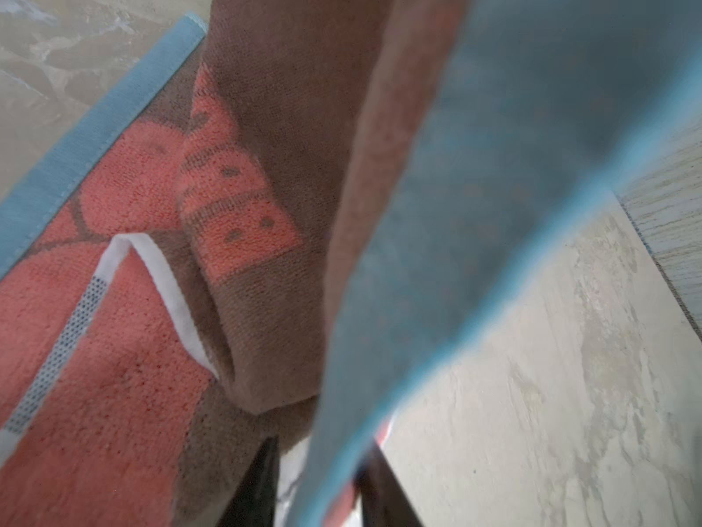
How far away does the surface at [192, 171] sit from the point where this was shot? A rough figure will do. 4 inches
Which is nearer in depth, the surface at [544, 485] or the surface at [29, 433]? the surface at [29, 433]
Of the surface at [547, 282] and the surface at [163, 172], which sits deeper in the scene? the surface at [547, 282]
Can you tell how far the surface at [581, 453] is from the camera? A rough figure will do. 9 inches
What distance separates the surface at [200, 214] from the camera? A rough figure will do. 4 inches
